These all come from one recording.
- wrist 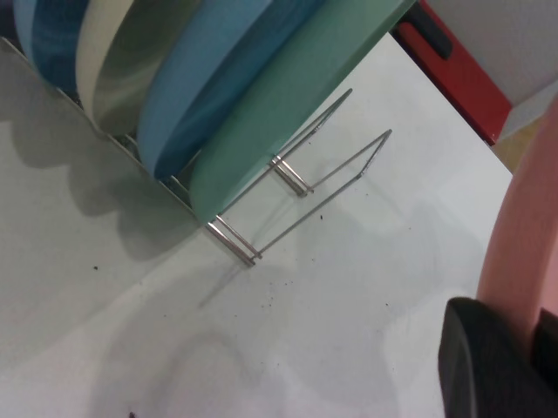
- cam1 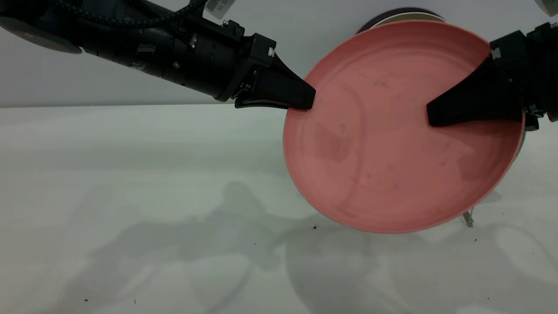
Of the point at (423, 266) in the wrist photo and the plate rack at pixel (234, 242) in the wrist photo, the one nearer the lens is the plate rack at pixel (234, 242) in the wrist photo.
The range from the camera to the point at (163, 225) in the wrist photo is 33.1 cm.
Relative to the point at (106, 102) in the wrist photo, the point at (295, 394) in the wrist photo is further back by 7.3 cm.
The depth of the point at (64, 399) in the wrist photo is 25.4 cm.
